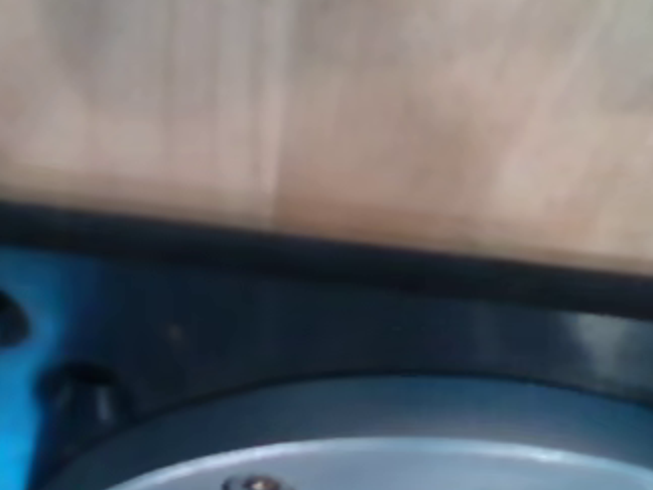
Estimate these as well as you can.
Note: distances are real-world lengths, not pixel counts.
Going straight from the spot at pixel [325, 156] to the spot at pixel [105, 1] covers 27 millimeters.
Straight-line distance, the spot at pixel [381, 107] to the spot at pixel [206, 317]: 32 millimeters.
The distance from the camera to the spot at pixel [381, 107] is 118 millimeters.
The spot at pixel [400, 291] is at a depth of 129 millimeters.
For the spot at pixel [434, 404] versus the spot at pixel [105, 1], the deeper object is the spot at pixel [434, 404].
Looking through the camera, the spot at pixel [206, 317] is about 133 millimeters away.
